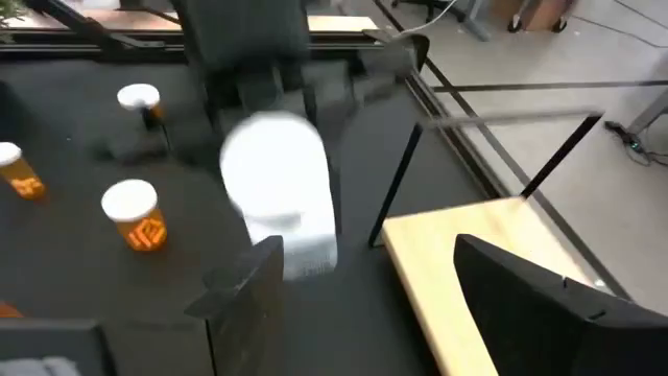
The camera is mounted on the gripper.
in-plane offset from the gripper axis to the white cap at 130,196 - left: 20.3 centimeters, down: 6.1 centimeters
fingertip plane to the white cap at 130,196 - 19.7 centimeters
